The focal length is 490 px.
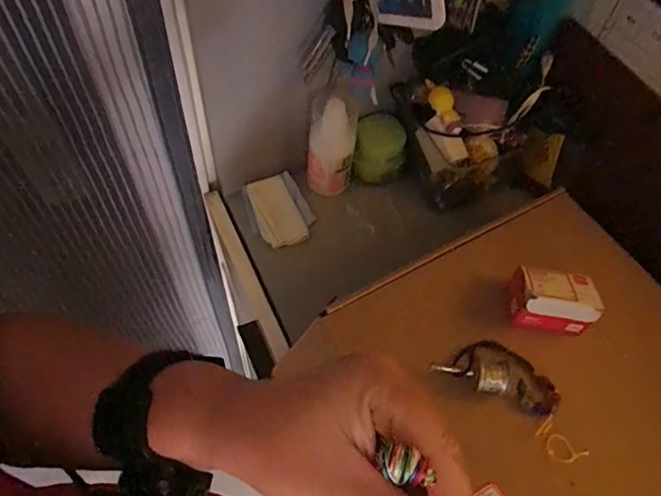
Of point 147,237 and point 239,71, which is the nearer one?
point 239,71

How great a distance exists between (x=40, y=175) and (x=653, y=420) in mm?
602

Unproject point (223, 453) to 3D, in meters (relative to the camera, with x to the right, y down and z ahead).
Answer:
(-0.048, 0.092, 0.221)

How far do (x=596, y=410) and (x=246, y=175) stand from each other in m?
0.42

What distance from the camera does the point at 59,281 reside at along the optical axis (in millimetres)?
535

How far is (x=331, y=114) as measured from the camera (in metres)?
0.46

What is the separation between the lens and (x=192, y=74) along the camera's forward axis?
16.98 inches

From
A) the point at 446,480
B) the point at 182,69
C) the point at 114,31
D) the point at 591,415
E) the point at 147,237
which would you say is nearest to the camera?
the point at 446,480

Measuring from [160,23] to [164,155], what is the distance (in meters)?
0.15

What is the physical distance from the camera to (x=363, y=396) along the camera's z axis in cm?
19.8

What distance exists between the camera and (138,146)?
474 mm

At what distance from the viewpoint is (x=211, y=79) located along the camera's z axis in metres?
0.44

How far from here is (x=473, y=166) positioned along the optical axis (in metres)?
0.50

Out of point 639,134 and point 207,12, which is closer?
point 207,12

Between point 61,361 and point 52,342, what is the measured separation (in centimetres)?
2.6

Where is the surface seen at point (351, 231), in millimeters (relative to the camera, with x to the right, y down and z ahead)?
(23, -18, 551)

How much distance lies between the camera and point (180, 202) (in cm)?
54.4

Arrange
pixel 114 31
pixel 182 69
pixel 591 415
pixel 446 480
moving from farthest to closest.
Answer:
pixel 591 415 > pixel 182 69 > pixel 114 31 > pixel 446 480

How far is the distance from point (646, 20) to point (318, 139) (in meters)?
0.29

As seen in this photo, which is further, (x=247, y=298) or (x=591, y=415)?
(x=247, y=298)

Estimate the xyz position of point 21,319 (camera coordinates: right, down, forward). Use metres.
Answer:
(-0.331, 0.076, 0.530)

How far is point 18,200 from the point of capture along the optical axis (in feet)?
1.52

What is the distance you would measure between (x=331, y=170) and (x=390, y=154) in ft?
0.22
